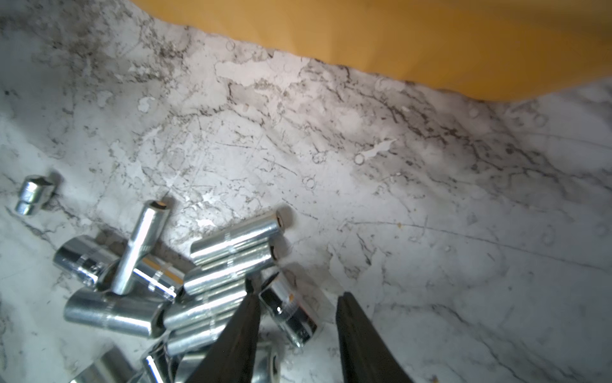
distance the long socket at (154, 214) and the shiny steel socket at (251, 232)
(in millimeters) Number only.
51
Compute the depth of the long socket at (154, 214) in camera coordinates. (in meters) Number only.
0.109
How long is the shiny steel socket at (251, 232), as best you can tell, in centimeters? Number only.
4.9
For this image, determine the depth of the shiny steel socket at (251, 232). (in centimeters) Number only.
10.4
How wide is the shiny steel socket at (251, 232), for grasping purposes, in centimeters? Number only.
1.2
